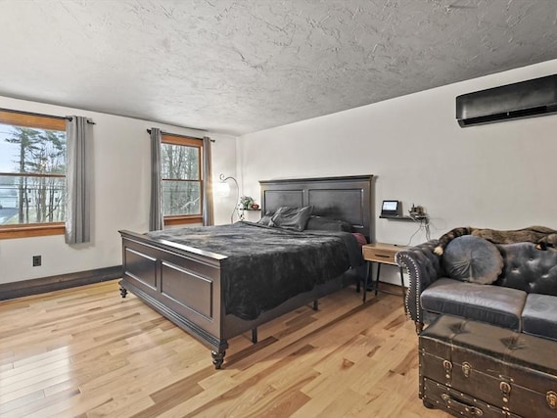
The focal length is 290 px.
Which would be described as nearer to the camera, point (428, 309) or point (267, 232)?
point (428, 309)

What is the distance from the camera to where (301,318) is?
2.89 metres

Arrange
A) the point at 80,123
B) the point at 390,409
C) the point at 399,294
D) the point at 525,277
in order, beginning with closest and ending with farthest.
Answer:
the point at 390,409 → the point at 525,277 → the point at 399,294 → the point at 80,123

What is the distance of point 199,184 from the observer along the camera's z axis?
5.54 m

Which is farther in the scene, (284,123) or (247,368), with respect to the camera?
(284,123)

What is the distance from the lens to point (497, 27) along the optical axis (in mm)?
2067

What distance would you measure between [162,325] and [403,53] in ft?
10.9

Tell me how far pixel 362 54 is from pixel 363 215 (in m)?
2.01

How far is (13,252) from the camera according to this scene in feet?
12.2

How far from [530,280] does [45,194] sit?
18.6 feet

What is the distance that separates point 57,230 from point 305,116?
12.7 ft

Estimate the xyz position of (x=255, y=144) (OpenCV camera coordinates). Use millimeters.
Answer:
(-429, -1262, 5602)

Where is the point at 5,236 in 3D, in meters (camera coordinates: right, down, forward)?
(-3.39, 0.34, 3.69)

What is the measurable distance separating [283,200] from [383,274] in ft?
6.64

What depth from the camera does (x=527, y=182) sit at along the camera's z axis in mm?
2671

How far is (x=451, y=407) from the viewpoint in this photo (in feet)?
5.07

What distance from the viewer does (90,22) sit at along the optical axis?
207 cm

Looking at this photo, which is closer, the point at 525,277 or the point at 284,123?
the point at 525,277

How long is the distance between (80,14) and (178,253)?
1.86 meters

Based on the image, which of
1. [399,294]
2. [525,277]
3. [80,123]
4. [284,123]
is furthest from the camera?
[284,123]

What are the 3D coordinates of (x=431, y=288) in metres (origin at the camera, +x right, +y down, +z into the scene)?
(1.30, 0.67, 2.38)

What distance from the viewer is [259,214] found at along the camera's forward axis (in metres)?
5.54

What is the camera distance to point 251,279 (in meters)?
2.26
